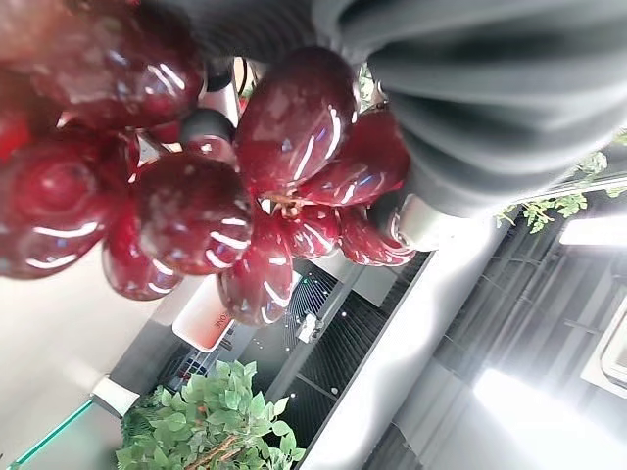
Prompt: I want to know how far the point at (254, 286) is from the camera.
A) 1.8 in B) 3.6 in
Response: B) 3.6 in

Prompt: What's the depth to the point at (147, 135)?
A) 3.6 in B) 1.6 in C) 2.4 in D) 5.6 in
Response: A) 3.6 in

Prompt: Depth to the point at (202, 393), please.
A) 25.8 in B) 44.2 in
Response: A) 25.8 in

Prompt: Checking: how far is the point at (27, 38) from my camera right now?
A) 2.3 in B) 4.0 in
Response: A) 2.3 in

Prompt: How far away does the point at (19, 168) sit from the point where this was shot?
A) 2.4 in B) 1.1 in C) 3.6 in D) 1.6 in
Response: A) 2.4 in

Prompt: What depth does the camera see the point at (154, 84) at?
A) 4.5 in B) 0.9 in C) 2.6 in D) 1.5 in
Response: C) 2.6 in

Prompt: What is the distance between the point at (27, 38) and the point at (202, 393), measured point to point?
A) 28.1 in B) 20.1 in
Response: A) 28.1 in

